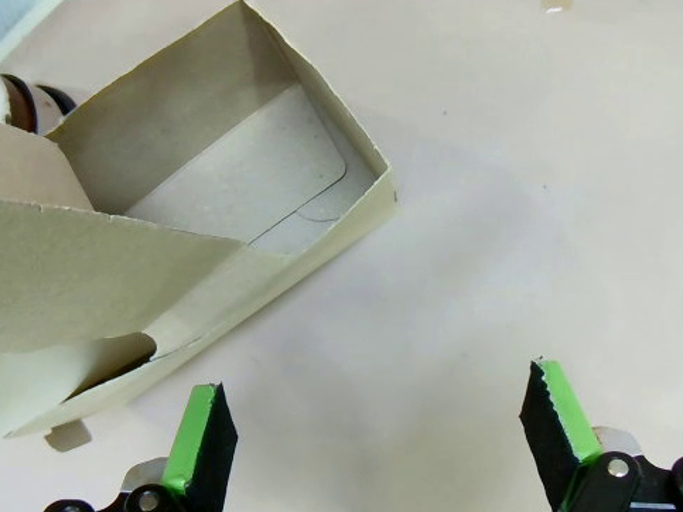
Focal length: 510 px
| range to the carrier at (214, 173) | 257 millimetres. |
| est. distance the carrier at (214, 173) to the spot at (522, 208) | 154 millimetres. |
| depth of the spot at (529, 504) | 222 millimetres. |
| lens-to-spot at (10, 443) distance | 270 millimetres. |
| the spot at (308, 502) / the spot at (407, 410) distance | 70 millimetres. |
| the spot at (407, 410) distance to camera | 234 millimetres. |
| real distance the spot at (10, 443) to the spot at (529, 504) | 312 millimetres. |
